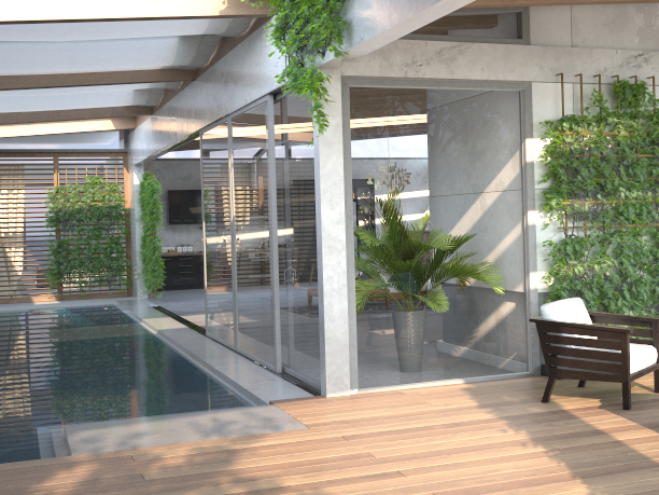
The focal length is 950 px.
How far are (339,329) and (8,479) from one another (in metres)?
3.01

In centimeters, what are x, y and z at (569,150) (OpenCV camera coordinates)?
(216, -87, 847)

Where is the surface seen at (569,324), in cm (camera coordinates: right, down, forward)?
(181, 58, 711)

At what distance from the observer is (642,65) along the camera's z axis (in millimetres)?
8820

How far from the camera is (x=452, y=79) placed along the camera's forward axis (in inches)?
324

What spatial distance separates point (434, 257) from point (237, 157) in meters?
3.36

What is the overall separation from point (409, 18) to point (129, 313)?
40.1 feet

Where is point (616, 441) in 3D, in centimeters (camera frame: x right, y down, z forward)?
(181, 123, 596)

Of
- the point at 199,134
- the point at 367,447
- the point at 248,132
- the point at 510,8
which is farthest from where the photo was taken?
the point at 199,134

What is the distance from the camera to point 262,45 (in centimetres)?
949

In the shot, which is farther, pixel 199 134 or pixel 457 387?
pixel 199 134

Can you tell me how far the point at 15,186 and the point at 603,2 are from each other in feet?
50.0

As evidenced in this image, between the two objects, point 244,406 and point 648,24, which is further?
point 648,24

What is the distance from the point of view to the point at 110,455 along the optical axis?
622 centimetres

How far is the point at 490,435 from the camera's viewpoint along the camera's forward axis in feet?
20.7

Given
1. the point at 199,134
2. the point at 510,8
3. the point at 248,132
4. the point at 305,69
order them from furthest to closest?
the point at 199,134 > the point at 248,132 > the point at 510,8 > the point at 305,69

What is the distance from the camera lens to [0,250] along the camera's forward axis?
20.5 m

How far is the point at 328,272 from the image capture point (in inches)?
311

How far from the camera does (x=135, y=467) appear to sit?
5887 mm

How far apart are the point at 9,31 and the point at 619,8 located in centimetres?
580

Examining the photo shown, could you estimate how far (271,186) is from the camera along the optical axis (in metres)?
9.38

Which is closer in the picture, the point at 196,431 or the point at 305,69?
the point at 196,431

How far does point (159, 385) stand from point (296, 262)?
184cm
